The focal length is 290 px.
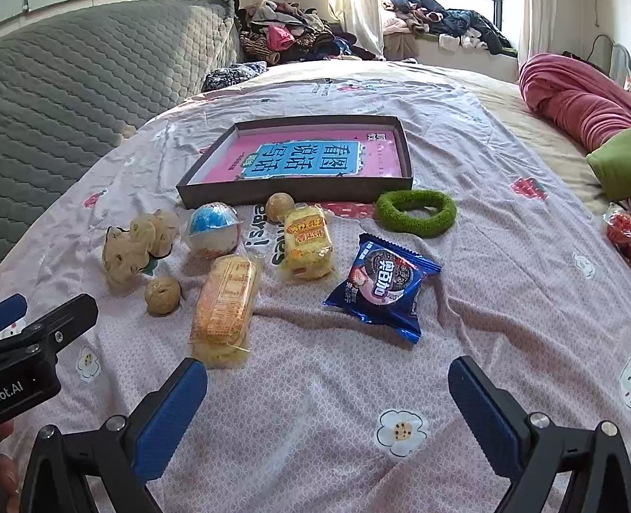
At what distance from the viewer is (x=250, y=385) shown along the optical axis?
0.556ft

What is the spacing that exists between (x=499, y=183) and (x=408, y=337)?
0.296 metres

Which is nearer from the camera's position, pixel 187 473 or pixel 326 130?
pixel 187 473

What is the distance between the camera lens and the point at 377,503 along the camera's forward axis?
111 mm

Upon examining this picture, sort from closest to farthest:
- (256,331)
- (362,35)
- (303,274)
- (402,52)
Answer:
(256,331) → (303,274) → (362,35) → (402,52)

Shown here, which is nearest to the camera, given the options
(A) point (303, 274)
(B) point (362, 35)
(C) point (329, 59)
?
(A) point (303, 274)

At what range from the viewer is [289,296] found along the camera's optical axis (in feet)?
0.743

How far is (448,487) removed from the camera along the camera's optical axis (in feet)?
0.365

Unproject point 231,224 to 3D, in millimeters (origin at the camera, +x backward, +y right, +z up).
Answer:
(-257, -77, 30)

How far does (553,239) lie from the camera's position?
246 millimetres

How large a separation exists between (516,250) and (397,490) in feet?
0.796

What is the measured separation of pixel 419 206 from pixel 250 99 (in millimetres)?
642

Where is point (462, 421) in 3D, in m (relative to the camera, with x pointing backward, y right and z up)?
(-0.139, 0.089, -0.100)

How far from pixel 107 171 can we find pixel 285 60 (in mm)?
1511

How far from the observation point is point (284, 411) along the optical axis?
0.156m

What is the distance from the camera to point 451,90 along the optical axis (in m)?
0.717

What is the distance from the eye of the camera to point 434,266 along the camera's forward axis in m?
0.217

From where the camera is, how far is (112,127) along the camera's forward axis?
0.680 metres

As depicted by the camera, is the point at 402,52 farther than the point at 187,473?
Yes

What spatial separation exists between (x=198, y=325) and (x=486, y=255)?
0.822 feet

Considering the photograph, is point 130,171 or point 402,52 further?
point 402,52

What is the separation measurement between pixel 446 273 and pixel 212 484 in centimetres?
23.2

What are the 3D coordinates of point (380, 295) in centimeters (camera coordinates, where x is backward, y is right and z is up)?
(-19.2, 4.4, -2.7)
